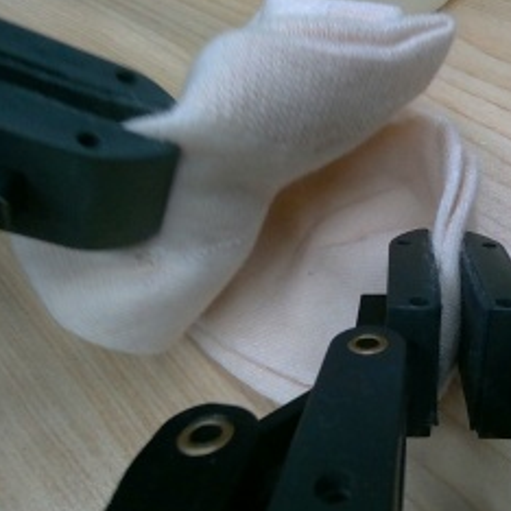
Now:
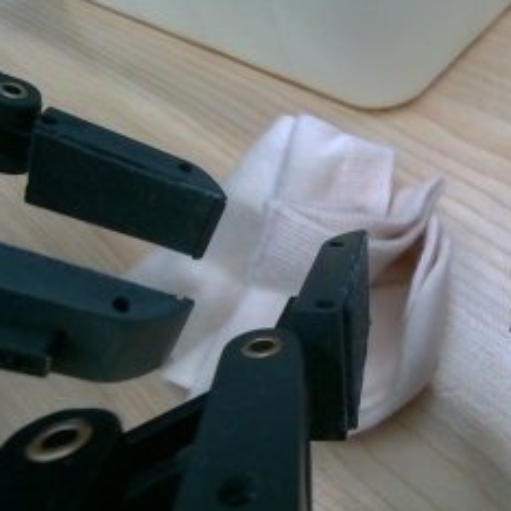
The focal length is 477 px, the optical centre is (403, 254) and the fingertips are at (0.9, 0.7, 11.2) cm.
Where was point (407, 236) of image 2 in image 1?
[427, 168]
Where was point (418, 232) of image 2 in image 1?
[438, 164]
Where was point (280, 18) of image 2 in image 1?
out of view
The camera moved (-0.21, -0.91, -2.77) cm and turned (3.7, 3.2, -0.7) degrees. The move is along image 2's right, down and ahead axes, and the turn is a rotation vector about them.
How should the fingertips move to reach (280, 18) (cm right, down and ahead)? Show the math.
Match in image 1: out of view, so can't triangulate
Estimated depth ≈ 18.8 cm
Right of the camera = (x - centre x) * depth / focal length = (280 - 403) * 18.8 / 477 = -4.8 cm
Down from the camera = (y - centre y) * depth / focal length = (18 - 254) * 18.8 / 477 = -9.3 cm
Offset = (right, down, depth) - fingertips = (-4.8, -9.3, 18.8) - (0.9, 0.7, 11.2) = (-5.7, -10.0, 7.6) cm
Between the fingers? no
